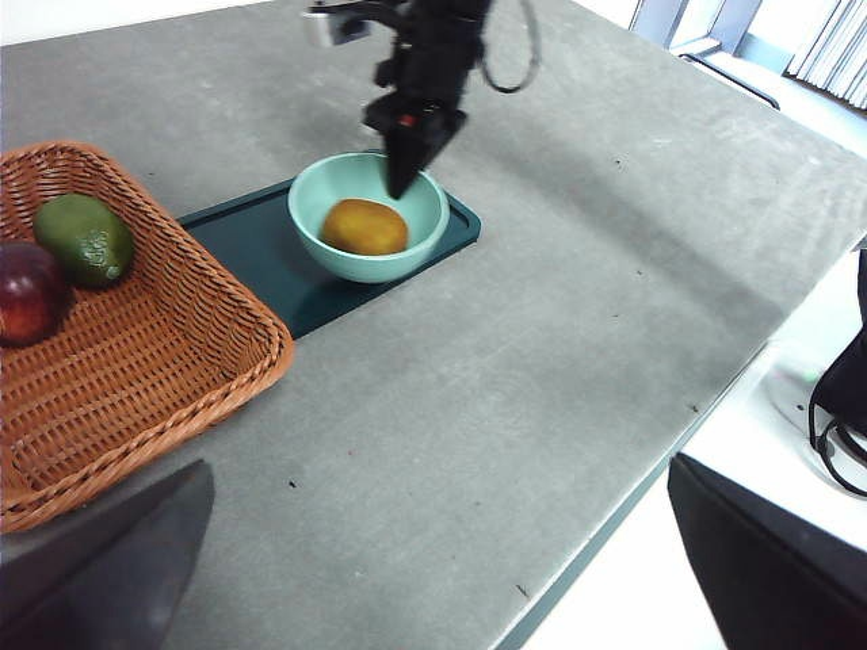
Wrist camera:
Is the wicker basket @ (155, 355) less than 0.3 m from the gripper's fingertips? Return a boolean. False
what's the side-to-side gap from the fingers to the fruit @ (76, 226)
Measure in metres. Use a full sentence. Laterally, the fruit @ (76, 226) lies away from the gripper tips by 0.255 m left.
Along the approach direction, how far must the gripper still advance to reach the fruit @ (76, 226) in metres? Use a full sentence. For the fingertips to be even with the fruit @ (76, 226), the arm must advance 0.320 m.
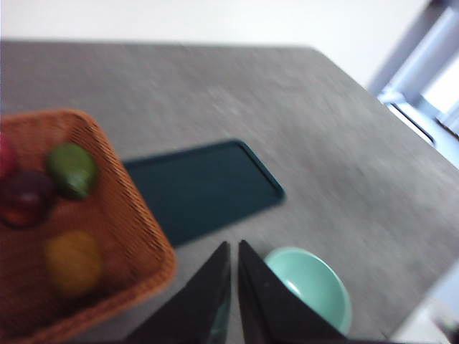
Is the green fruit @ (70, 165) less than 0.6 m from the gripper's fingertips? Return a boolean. True
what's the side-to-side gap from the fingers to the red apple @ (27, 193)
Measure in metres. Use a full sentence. Laterally, the red apple @ (27, 193) lies away from the gripper tips by 0.222 m left.
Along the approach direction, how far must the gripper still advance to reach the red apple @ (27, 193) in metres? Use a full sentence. For the fingertips to be even with the red apple @ (27, 193), the arm must advance 0.214 m.
